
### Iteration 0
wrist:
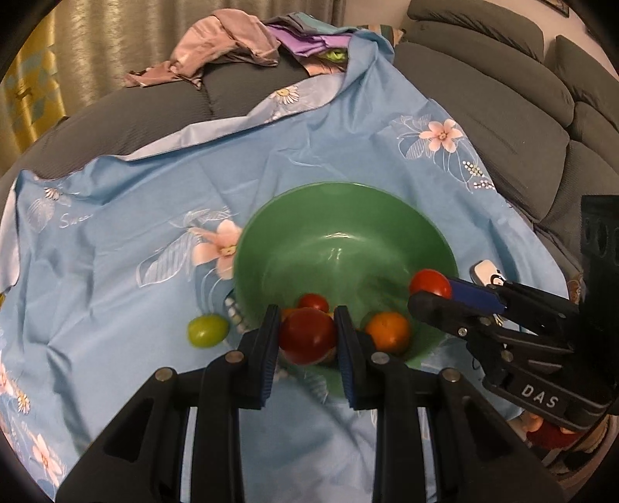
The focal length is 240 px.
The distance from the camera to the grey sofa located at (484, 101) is 44.4 cm.
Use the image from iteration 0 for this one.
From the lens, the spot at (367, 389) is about 6.6 cm away.

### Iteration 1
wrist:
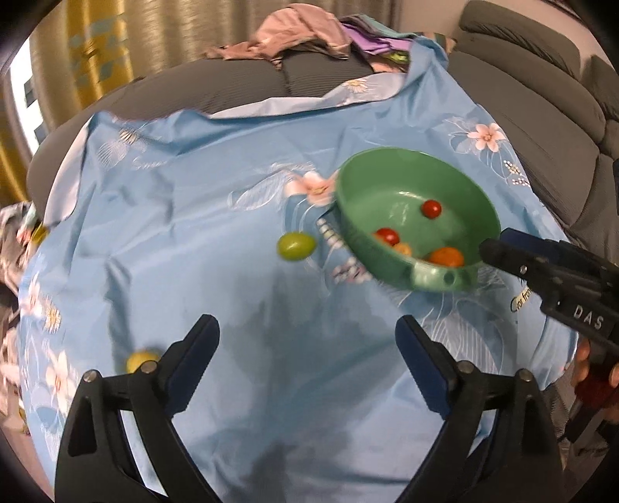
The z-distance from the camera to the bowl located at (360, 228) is 20.5 cm.
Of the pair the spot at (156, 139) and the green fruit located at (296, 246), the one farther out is the spot at (156, 139).
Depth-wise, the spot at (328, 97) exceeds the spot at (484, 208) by 24.6 cm.

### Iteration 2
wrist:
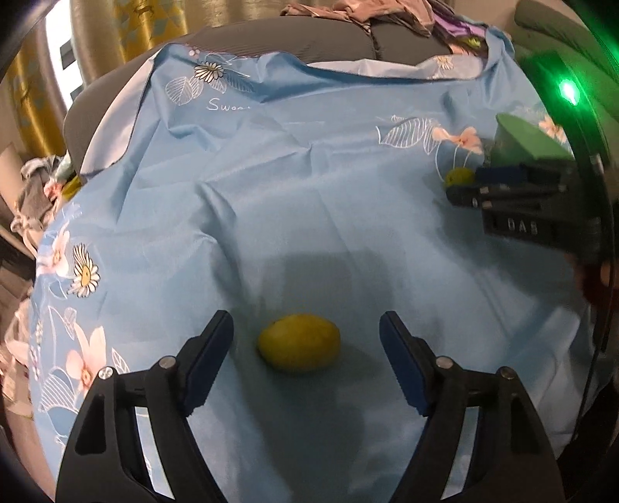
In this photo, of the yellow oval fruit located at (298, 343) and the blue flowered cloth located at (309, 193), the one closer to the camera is the yellow oval fruit.
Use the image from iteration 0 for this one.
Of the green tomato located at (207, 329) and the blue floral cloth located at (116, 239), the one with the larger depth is the blue floral cloth.
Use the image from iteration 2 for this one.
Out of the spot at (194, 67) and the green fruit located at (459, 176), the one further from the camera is the spot at (194, 67).
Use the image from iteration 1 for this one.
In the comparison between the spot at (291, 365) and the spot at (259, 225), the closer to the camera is the spot at (291, 365).
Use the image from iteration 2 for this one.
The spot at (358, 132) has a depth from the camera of 23.4 cm.
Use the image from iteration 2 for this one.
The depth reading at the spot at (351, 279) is 16.6 cm.
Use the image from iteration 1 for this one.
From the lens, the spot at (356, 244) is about 22.6 cm away.
